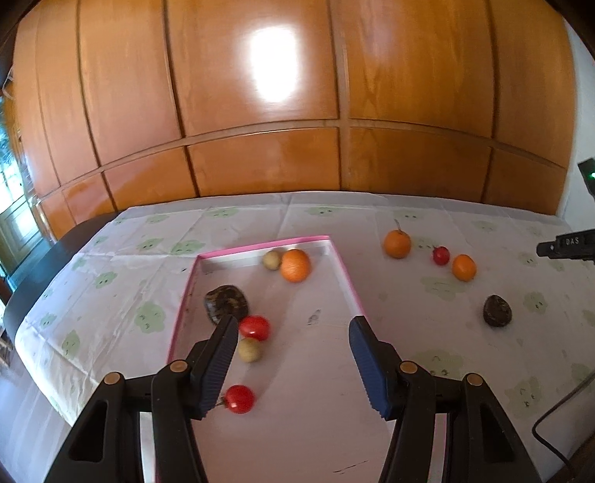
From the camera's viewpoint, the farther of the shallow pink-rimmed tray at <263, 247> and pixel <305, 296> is the shallow pink-rimmed tray at <263, 247>.
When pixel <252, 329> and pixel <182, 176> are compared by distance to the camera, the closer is pixel <252, 329>.
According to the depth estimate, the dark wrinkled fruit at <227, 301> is 23.0 cm from the camera.
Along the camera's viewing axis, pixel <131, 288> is 30.6 cm out.
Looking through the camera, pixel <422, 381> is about 6.1 cm away.
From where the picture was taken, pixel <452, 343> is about 20.0 cm away.
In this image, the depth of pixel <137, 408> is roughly 5.2 cm.
